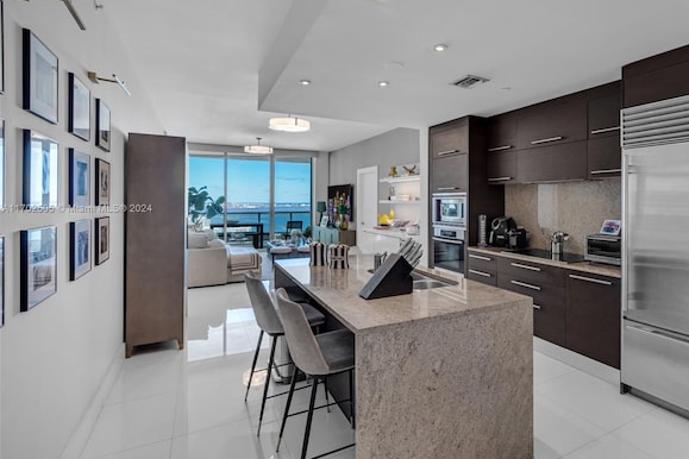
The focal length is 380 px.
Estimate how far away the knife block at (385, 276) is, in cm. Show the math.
Edge pixels: (361, 289), (412, 289)
Actual size ≈ 27.9 cm
Size in the image = 412 - 361 = 51 px
Distance from the camera = focal length × actual size / size in the image = 380 × 27.9 / 51 = 207.9 cm
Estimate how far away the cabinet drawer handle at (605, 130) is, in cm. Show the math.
Edge pixels: (590, 132), (620, 128)
Actual size ≈ 25.1 cm
Size in the image = √((620 - 590)² + (132 - 128)²) = 30 px
Distance from the camera = focal length × actual size / size in the image = 380 × 25.1 / 30 = 317.9 cm
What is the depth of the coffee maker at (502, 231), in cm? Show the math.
Edge pixels: (502, 216), (502, 247)
Actual size ≈ 34.1 cm
Size in the image = 247 - 216 = 31 px
Distance from the camera = focal length × actual size / size in the image = 380 × 34.1 / 31 = 418.0 cm
